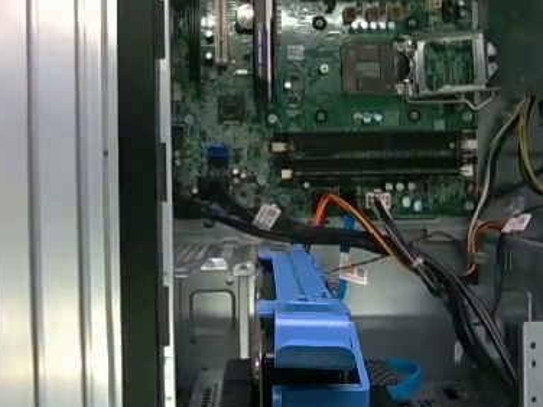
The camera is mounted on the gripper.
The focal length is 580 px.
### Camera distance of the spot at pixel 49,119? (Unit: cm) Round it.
about 47 cm

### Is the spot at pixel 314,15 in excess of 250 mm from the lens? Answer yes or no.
yes

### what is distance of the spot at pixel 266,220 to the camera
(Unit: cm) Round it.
about 39 cm

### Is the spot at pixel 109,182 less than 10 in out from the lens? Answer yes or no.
no

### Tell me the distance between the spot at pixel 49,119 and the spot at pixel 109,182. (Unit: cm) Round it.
about 7 cm

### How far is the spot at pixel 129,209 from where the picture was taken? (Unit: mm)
about 299 mm

